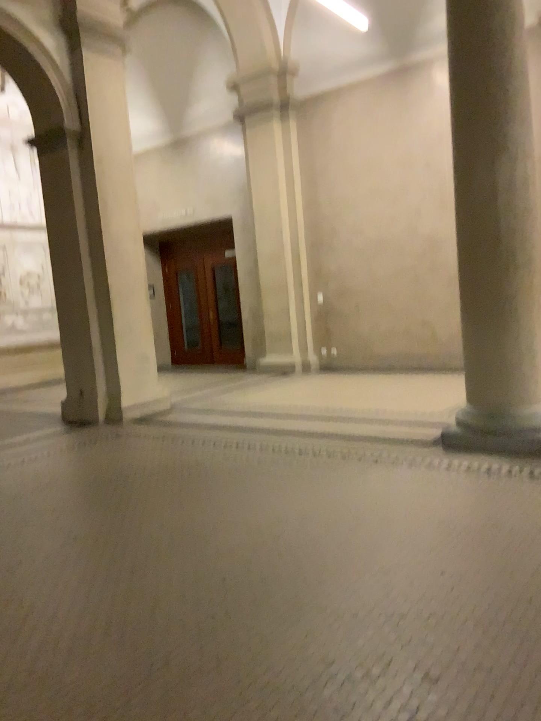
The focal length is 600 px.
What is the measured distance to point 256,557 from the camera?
2.67 metres

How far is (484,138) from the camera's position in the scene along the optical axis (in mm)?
4031

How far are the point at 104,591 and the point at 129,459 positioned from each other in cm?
221

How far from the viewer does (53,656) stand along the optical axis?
2033mm

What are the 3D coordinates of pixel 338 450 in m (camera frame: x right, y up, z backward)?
(0.51, -0.73, -4.45)

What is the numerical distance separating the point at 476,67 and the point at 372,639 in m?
3.65

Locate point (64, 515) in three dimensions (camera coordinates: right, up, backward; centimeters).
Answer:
(-119, -95, -349)

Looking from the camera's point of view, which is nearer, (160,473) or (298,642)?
(298,642)

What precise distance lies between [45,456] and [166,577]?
9.12 feet

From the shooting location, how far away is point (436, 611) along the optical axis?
2109mm

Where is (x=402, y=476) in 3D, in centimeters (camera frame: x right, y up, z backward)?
(83, -76, -371)

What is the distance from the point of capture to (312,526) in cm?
298

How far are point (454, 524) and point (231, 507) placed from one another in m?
1.20

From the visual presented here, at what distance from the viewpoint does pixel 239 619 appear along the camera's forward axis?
7.09 feet

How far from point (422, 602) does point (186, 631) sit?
0.85 meters

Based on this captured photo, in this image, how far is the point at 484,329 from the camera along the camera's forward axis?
13.6ft

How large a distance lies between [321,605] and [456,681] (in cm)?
60

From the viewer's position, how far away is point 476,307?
4168 mm

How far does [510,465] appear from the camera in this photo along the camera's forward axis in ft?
12.2
